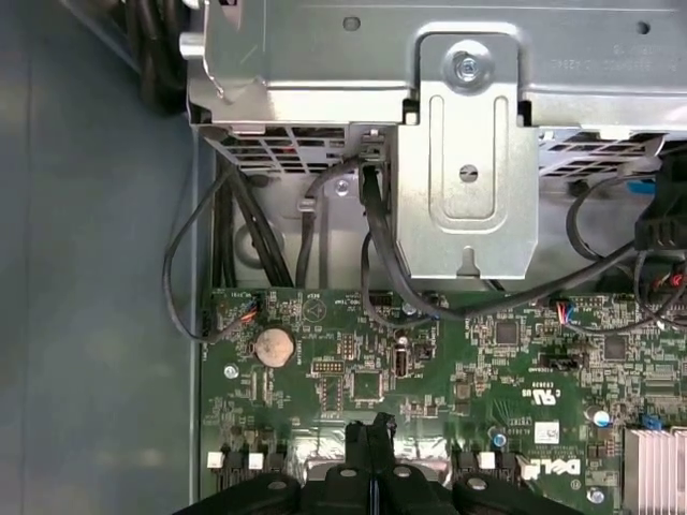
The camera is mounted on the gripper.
- What's the depth to point (353,149)?
- 18 centimeters.
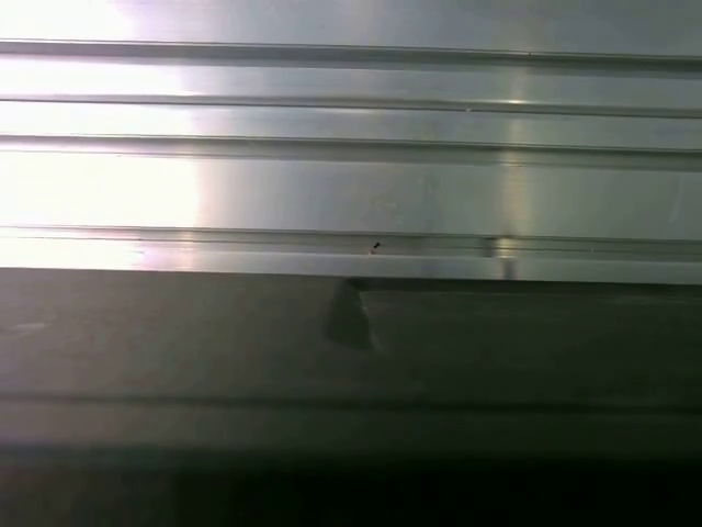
- What's the depth to point (244,126)?
- 19 centimeters.
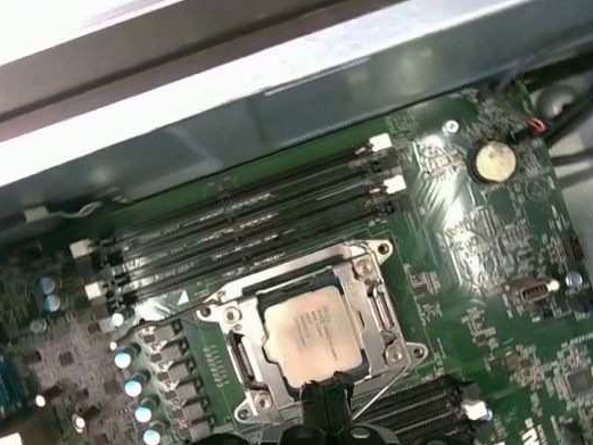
- What's the depth to point (157,323)?
- 23 centimeters.
